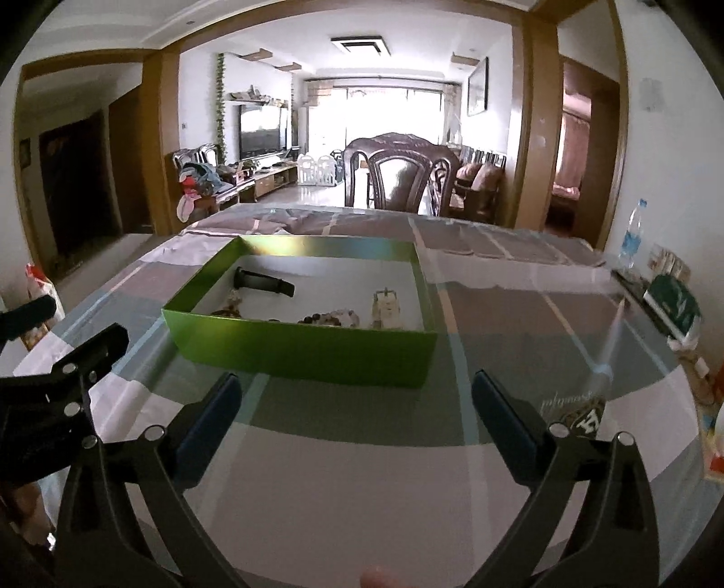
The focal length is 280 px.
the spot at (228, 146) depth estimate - 3.4m
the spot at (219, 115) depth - 3.0m
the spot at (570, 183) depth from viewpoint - 4.3m
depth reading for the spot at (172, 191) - 2.6m
